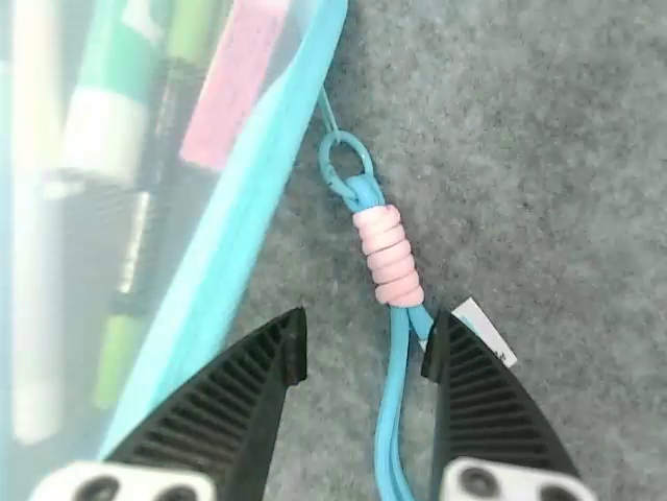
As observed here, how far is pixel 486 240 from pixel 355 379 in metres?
0.068

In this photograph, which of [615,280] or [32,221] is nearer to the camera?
[32,221]

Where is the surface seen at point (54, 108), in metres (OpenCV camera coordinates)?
(-0.093, -0.046, 0.152)

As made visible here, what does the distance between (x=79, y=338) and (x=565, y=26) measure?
0.644 feet

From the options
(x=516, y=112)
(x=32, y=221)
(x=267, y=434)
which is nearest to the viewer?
(x=267, y=434)

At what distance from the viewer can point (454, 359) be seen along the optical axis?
111mm

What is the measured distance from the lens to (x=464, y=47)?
0.545ft

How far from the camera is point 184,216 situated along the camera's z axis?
0.498 feet

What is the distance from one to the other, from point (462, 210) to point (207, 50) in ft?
0.337

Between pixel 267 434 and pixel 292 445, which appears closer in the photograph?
pixel 267 434

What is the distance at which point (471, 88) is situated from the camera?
16.7 centimetres

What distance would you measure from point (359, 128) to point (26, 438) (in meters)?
0.143

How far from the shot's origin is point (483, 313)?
0.171 metres

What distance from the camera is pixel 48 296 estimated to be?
14.7 centimetres

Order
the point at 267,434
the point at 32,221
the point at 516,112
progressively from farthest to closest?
1. the point at 516,112
2. the point at 32,221
3. the point at 267,434

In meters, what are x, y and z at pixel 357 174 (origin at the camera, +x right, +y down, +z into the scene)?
(0.005, -0.027, 0.164)

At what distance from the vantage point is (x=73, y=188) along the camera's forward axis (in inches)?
5.82

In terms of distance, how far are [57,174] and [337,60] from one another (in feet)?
0.321

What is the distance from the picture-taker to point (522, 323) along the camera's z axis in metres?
0.173

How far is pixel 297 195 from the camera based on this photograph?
0.529 feet

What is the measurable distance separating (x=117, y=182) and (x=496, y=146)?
129 mm

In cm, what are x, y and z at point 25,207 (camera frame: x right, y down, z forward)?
(-10.0, -1.4, 14.9)

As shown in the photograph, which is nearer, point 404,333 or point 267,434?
point 267,434
